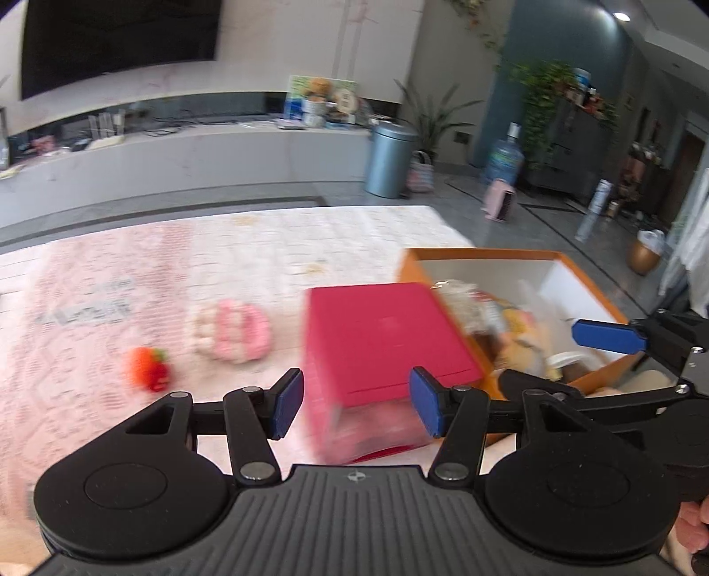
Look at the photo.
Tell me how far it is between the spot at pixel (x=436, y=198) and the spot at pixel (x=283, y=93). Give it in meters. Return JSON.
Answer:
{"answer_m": 1.13}
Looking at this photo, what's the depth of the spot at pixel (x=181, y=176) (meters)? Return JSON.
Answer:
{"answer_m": 1.48}
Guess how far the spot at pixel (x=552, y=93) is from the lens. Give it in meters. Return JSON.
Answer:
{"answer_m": 1.93}
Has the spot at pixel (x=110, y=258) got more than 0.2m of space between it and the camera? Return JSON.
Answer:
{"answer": true}
